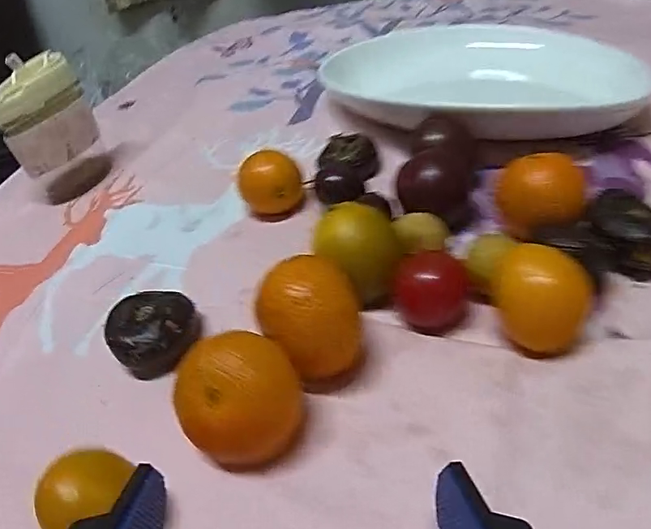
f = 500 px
Range to the red tomato at pixel 431,289, in centimetres? Roughly is fine. Spell it out.

eighteen centimetres

distance the surface at 330,243 and the yellow-green fruit at pixel 354,242
I need it in centimetres. Roughly is fine. Spell it out.

one centimetre

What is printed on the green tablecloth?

The tablecloth is pink, not green; it has deer and branches on it.

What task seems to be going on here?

Probably picking up fruit from the table.

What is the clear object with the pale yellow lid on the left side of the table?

It is a small see-through container, possibly a bottle or jar.

